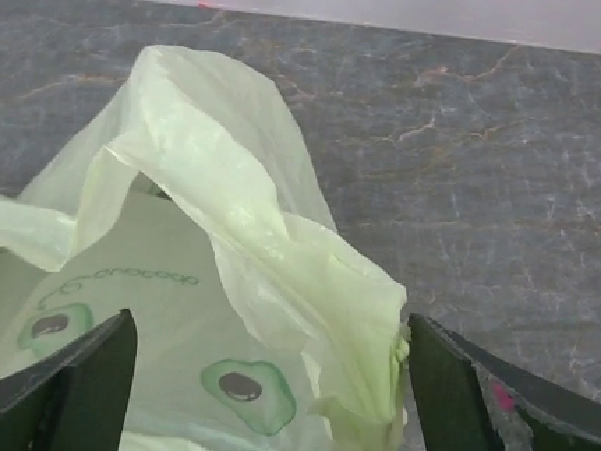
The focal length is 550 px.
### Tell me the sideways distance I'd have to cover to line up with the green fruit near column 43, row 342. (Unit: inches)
left by 5 in

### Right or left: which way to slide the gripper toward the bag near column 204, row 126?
left

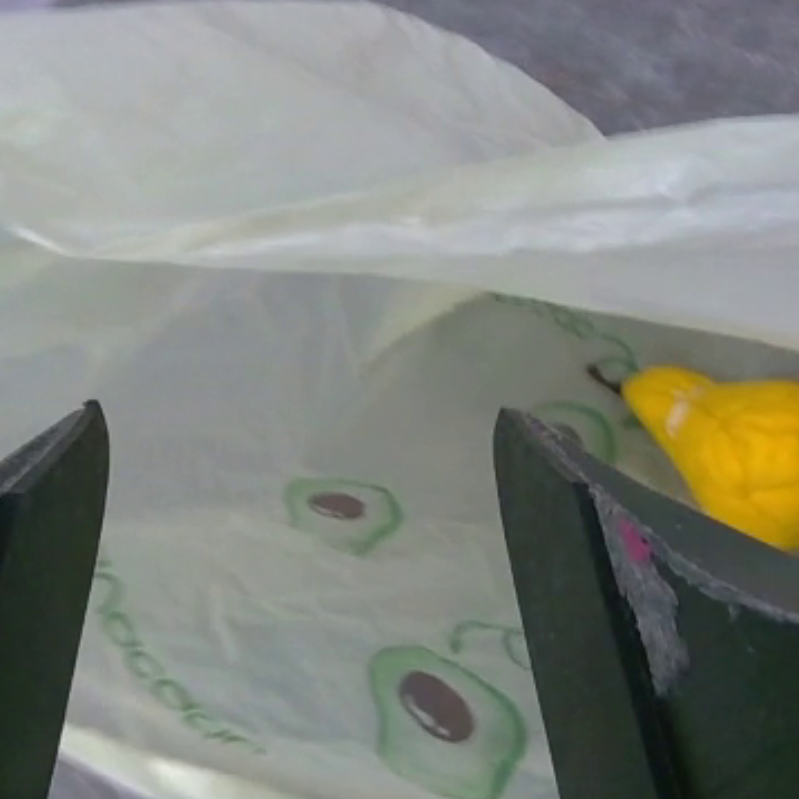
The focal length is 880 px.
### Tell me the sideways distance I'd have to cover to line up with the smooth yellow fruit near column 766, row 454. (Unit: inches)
right by 6 in

